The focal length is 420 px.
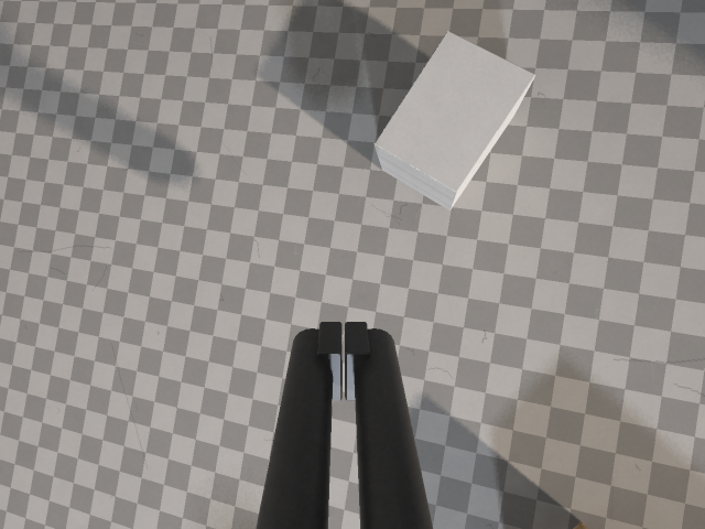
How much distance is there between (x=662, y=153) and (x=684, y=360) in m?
0.08

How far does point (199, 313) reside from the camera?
7.56 inches

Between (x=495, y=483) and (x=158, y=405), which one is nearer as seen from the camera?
(x=495, y=483)

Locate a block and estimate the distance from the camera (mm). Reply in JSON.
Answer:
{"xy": [451, 119], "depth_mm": 144}

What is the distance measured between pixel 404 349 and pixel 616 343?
0.08 metres

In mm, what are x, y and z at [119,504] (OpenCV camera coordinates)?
(-112, 115, 193)

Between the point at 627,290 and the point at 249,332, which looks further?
the point at 249,332

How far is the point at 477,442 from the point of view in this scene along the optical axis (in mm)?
170

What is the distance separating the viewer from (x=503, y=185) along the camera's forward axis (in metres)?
0.17

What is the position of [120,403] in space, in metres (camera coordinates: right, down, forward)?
(-0.113, 0.068, 0.196)

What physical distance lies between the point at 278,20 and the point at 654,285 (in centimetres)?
19.5

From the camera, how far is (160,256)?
197 mm

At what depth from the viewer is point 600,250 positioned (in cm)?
16.7

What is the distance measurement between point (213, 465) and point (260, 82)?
0.18 metres

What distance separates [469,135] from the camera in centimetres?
14.3

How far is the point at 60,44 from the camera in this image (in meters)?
0.21

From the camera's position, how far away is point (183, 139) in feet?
0.65
